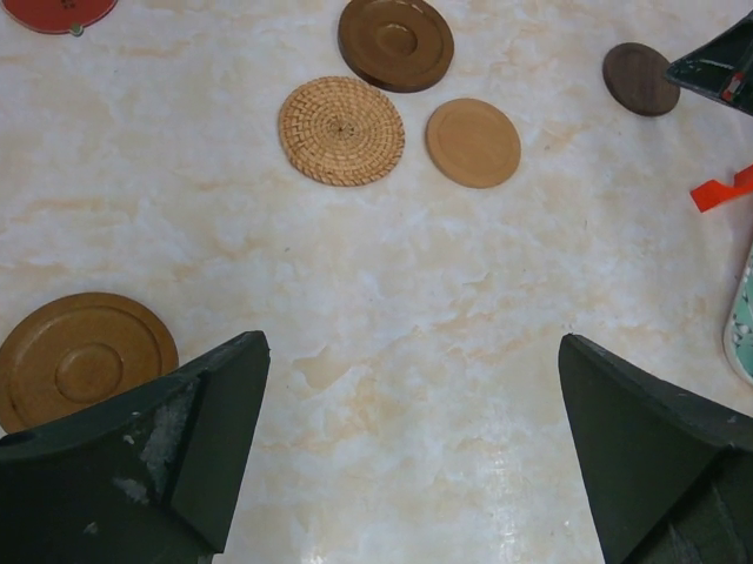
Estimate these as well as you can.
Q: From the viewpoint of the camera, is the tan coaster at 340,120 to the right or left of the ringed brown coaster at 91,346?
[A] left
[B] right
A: [B] right
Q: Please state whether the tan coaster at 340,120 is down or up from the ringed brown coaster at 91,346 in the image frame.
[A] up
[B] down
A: [A] up
